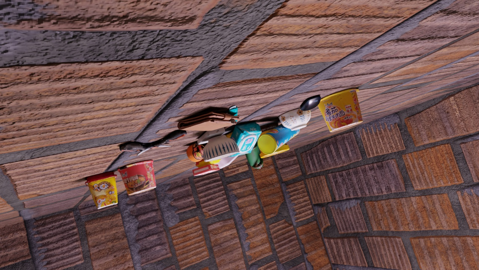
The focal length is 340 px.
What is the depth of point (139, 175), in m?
1.280
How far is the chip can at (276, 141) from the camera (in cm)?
123.7
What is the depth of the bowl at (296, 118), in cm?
119.8
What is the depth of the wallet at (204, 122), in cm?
85.2
